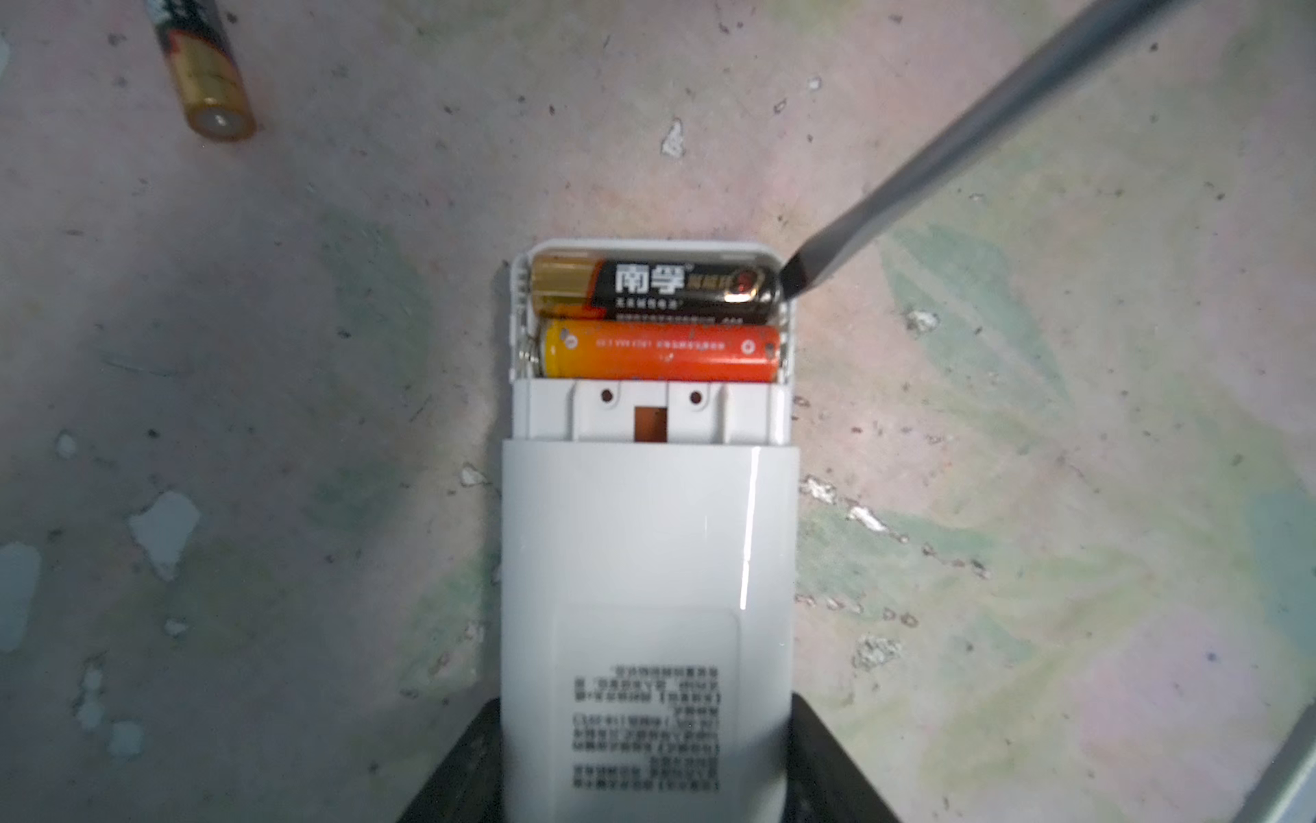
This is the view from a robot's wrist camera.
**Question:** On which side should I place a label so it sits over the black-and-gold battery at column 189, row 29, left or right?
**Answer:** left

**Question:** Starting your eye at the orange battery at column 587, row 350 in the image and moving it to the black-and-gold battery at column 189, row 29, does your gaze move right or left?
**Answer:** left

